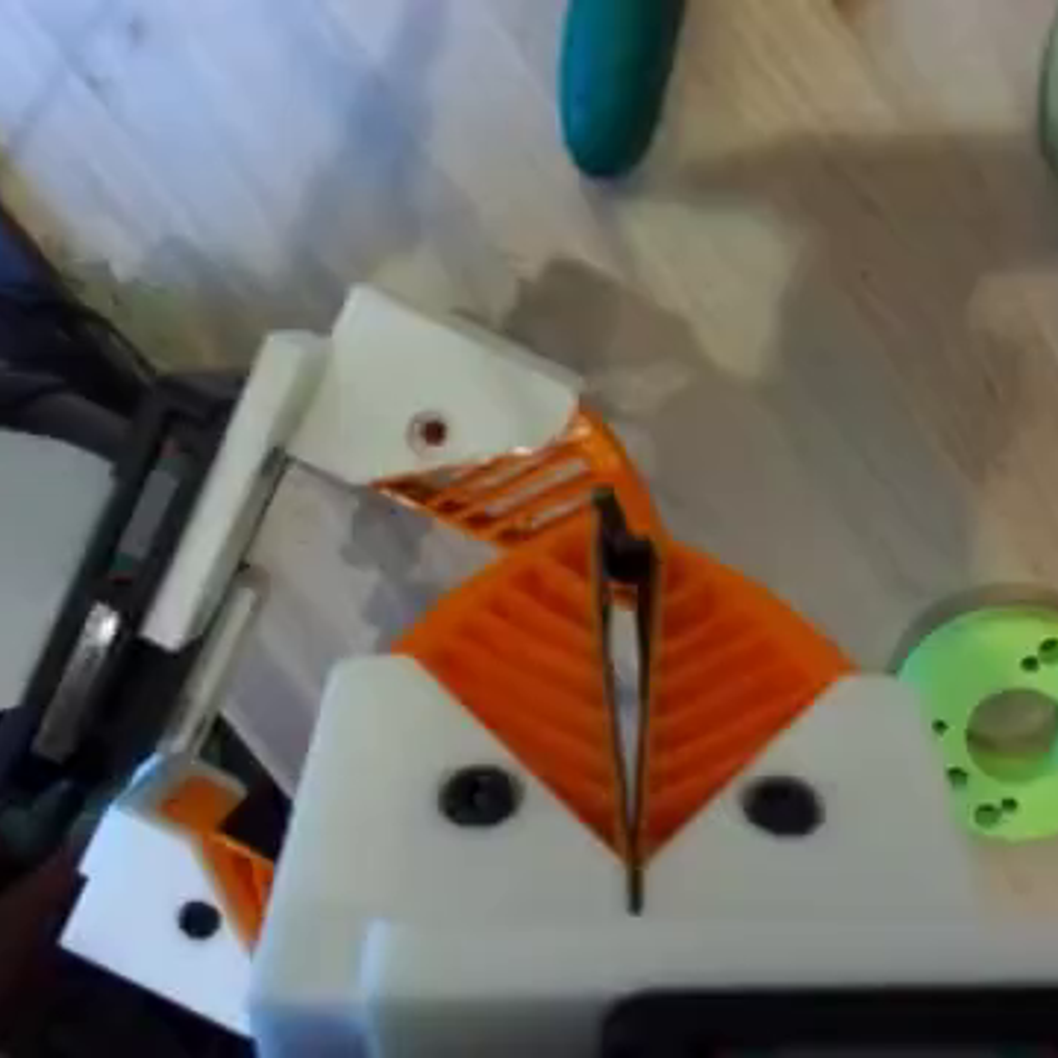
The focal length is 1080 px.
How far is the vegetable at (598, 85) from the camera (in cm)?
34.7
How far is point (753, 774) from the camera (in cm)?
14.4
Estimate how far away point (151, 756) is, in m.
0.263
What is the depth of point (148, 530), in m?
0.223
